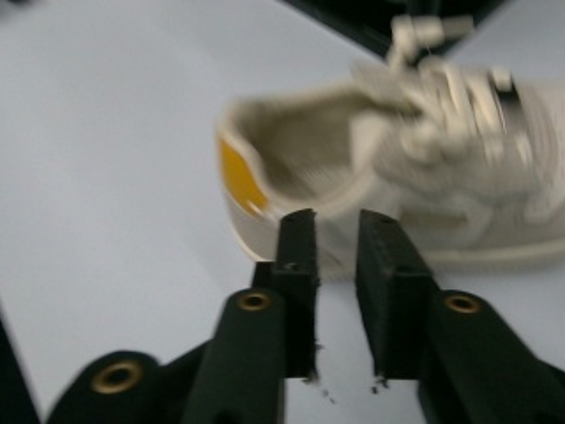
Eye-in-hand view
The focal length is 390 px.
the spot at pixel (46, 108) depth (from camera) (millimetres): 257
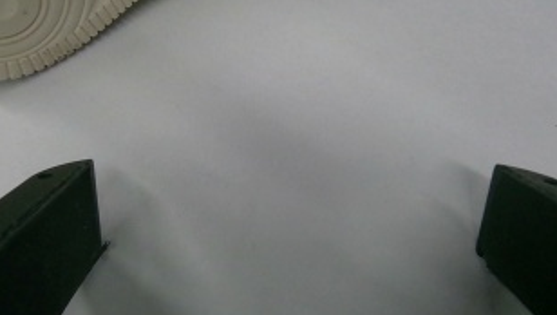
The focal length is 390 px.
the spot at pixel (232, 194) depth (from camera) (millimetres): 103
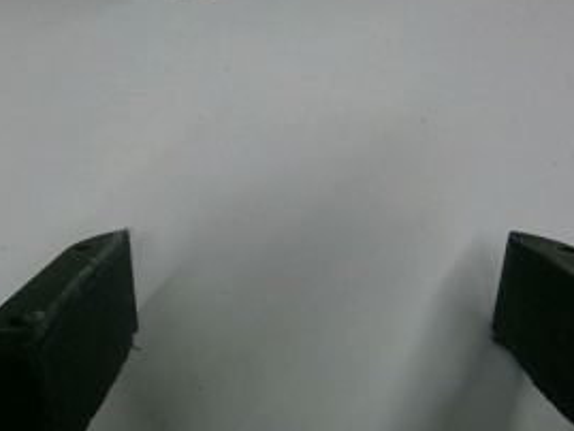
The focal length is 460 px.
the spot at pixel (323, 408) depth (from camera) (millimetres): 98
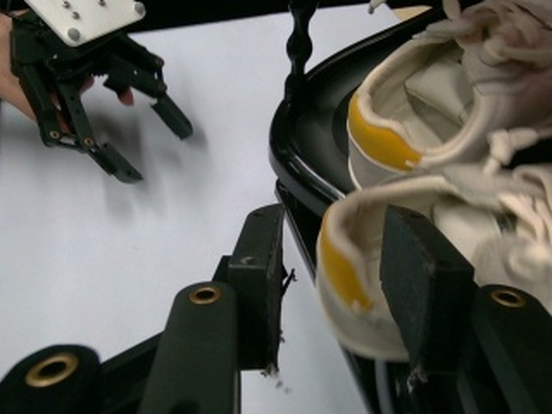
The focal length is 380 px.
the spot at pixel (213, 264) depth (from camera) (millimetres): 308
